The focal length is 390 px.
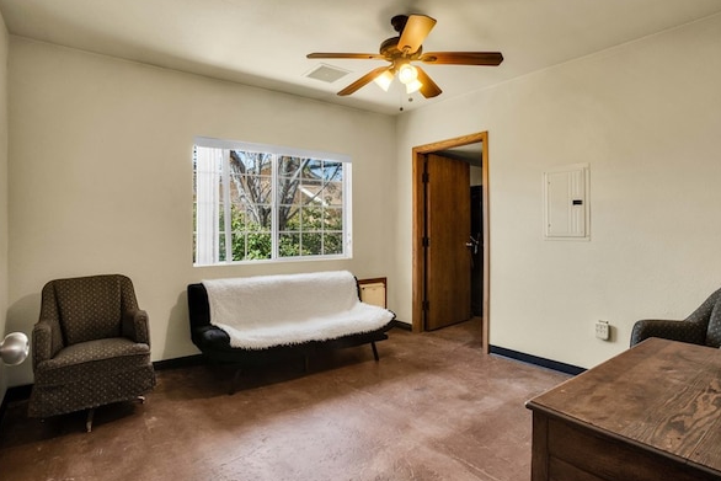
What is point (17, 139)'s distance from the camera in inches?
105

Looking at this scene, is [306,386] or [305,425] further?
[306,386]

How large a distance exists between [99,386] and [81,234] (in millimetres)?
1233

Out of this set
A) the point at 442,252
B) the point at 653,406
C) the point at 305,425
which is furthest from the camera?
the point at 442,252

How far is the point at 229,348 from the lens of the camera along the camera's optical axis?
2724 millimetres

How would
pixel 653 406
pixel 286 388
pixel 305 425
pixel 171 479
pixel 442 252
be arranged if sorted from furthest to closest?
pixel 442 252
pixel 286 388
pixel 305 425
pixel 171 479
pixel 653 406

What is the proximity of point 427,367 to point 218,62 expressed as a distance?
308 cm

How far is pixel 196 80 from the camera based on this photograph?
3384 millimetres

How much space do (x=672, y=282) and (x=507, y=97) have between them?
1982 millimetres

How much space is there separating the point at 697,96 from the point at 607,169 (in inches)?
25.4

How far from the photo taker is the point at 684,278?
2658mm

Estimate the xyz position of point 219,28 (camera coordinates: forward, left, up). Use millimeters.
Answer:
(2623, 954, 1426)

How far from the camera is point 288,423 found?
2.35 meters

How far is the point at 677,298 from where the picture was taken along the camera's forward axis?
2690 millimetres

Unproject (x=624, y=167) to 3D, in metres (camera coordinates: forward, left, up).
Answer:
(2.92, -1.93, 0.53)

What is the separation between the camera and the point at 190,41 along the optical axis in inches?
109

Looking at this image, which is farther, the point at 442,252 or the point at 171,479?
the point at 442,252

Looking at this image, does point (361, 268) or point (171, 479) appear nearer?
point (171, 479)

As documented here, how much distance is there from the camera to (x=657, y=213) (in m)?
2.77

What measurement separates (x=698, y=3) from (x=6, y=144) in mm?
4500

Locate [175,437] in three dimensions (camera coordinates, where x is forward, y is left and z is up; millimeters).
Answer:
(2166, 1060, -1126)

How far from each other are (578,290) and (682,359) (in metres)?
1.84

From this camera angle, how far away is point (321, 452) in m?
2.04
